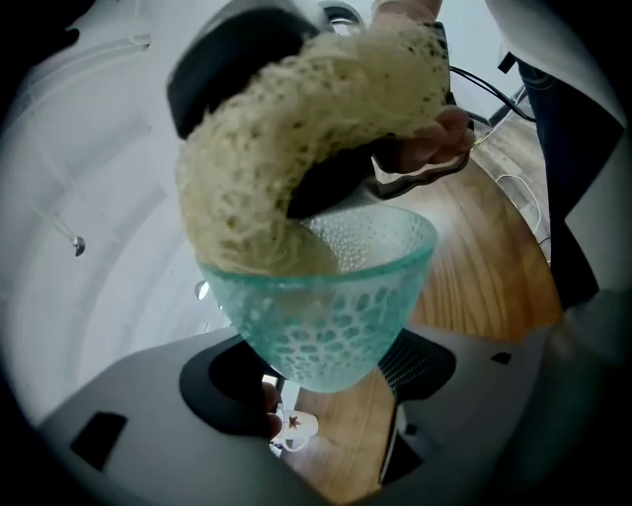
Prompt: What's the front-to-back distance from the spot at pixel (447,282) to the spot at pixel (193,316), relative to the camera, in m?
Response: 3.378 m

Prompt: Pick the farther one: the spot at pixel (447,254) or the spot at pixel (285,387).
Response: The spot at pixel (285,387)

Prompt: Pick the farther one: the spot at pixel (422,210) or the spot at pixel (440,275).
Response: The spot at pixel (422,210)

Prompt: Between the spot at pixel (185,314) and the spot at pixel (447,282), what's the distance, in m?
Response: 5.355 m

Prompt: Give me the range from the camera to the spot at pixel (185,314). [m]
Response: 3.247 m

Prompt: Estimate the real-world distance between the spot at pixel (285,387) and the spot at pixel (440,275). [m]
Response: 0.615 m

Prompt: Straight-line distance, the spot at pixel (447,254) to the spot at pixel (193,316), in m?
Response: 5.631 m

